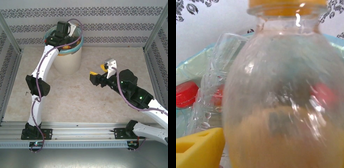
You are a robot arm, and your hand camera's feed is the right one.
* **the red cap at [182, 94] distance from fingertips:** 12.5 centimetres.
